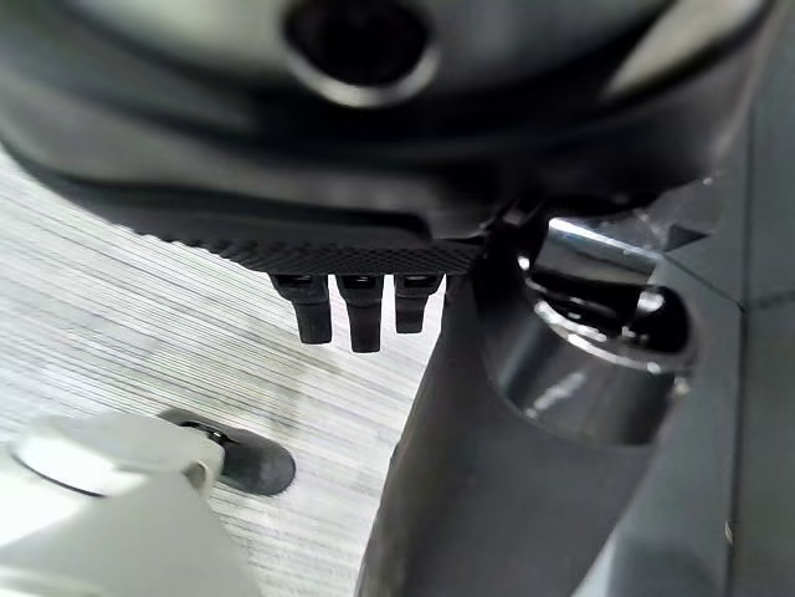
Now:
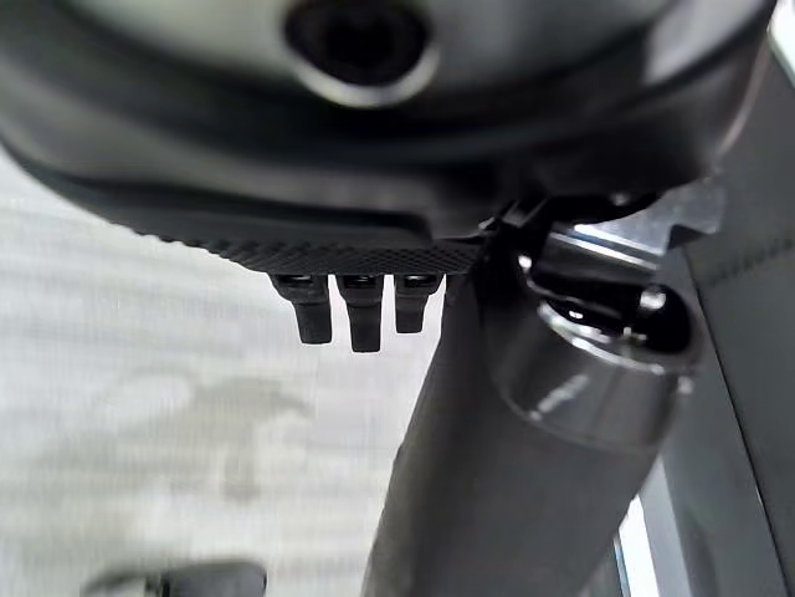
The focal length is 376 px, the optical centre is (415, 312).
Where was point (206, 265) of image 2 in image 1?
hidden
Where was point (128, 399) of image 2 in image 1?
hidden
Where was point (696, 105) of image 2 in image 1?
on the gripper
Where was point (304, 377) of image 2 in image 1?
hidden
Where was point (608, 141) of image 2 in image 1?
on the gripper
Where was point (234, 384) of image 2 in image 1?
hidden
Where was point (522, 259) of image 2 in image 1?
moved
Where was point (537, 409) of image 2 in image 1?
moved
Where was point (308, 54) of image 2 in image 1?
on the gripper
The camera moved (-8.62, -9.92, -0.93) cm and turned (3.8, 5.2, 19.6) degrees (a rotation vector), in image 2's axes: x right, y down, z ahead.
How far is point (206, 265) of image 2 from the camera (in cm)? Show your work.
In image 1: hidden, so can't triangulate
Estimated depth: about 58.2 cm
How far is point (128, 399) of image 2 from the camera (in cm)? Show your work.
In image 1: hidden, so can't triangulate
Estimated depth: about 50.3 cm
